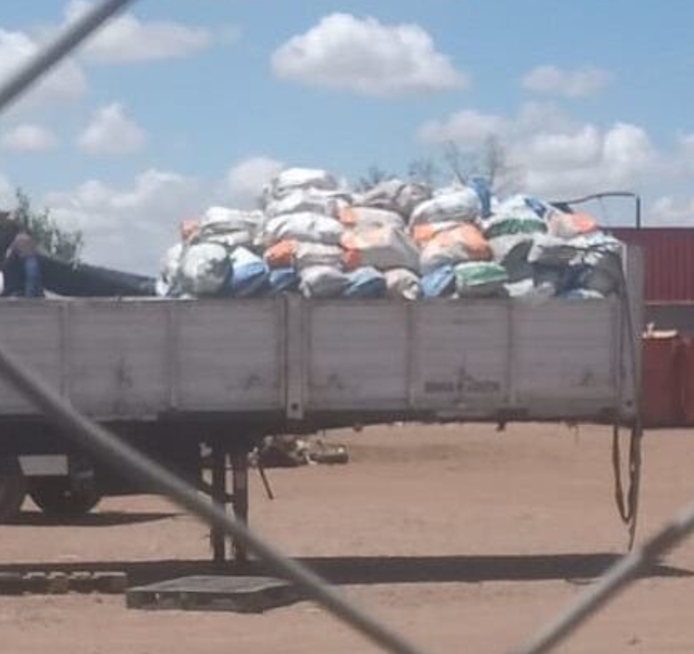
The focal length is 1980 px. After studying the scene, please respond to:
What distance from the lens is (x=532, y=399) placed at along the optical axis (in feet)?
40.4

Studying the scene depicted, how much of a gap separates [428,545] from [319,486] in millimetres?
5895

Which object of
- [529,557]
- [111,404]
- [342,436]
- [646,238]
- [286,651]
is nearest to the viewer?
[286,651]

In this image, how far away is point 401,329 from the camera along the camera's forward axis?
12.1m

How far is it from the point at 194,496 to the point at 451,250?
11019 mm

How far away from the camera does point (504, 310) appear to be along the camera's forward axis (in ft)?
40.0

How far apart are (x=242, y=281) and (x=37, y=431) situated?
1720 millimetres

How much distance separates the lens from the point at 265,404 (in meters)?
12.1

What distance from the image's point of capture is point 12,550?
14.1 m

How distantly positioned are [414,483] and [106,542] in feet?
22.8

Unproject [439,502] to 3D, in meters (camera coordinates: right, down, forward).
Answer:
(0.90, 1.69, 18.98)

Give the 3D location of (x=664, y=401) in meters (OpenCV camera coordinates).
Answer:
(4.71, 1.11, 29.39)

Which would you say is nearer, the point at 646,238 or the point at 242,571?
the point at 242,571

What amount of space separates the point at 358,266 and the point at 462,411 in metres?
1.11

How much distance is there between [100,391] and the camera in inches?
471

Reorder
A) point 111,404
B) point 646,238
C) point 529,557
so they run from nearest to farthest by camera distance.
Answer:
point 111,404
point 529,557
point 646,238

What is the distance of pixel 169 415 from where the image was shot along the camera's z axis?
12018 millimetres

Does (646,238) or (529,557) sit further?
(646,238)

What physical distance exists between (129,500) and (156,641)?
846 centimetres

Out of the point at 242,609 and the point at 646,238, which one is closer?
the point at 242,609

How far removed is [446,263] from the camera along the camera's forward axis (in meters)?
12.4

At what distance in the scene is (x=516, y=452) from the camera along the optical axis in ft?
83.5

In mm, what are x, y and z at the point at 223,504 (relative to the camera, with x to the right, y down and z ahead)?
(-818, 1174, 13053)
